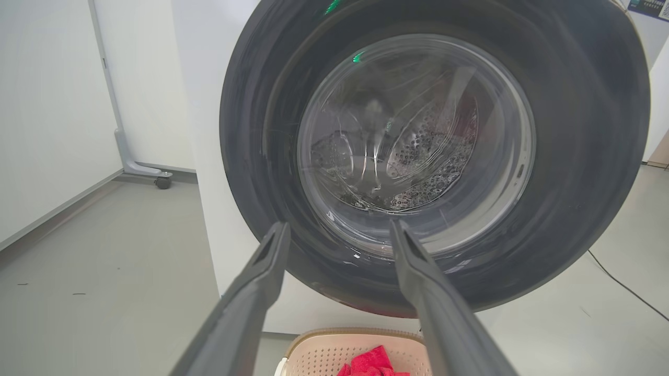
The shiny perforated steel drum at (418,172): less than 0.8 metres from camera?
[a] Yes
[b] No
a
Say which is more distant from the camera: the point at (549,309) or the point at (118,210).
[a] the point at (118,210)
[b] the point at (549,309)
a
How far do you reckon the shiny perforated steel drum at (418,172) is from the point at (553,104)?
[a] 0.178 metres
[b] 0.106 metres
a
The point at (324,210) or the point at (553,104): which one is farther away from the camera?
[a] the point at (553,104)
[b] the point at (324,210)
b
Give me the range from the camera to the point at (590,289).
[a] 3.030 metres
[b] 0.800 metres
[c] 5.898 metres
[d] 1.557 metres
b
What's the camera depth reading for the point at (266,15)?
[a] 0.412 metres
[b] 0.238 metres
b
The point at (163,62): more than 0.3 metres from the lens or not?
[a] No
[b] Yes
b
